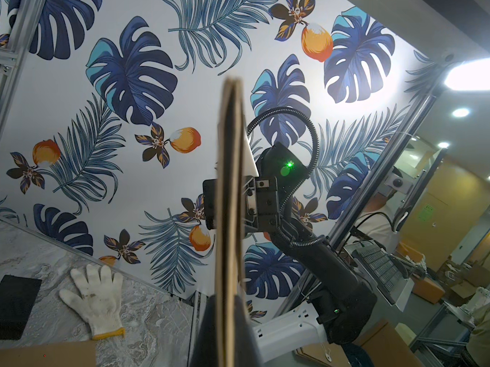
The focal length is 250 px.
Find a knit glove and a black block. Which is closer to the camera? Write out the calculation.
Knit glove: pixel (98, 297), depth ≈ 62.4 cm
Black block: pixel (9, 305), depth ≈ 47.6 cm
Depths: 47.6 < 62.4
Closer to the camera: black block
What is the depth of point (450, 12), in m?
0.517
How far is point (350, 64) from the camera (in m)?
0.668
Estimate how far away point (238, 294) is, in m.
0.091
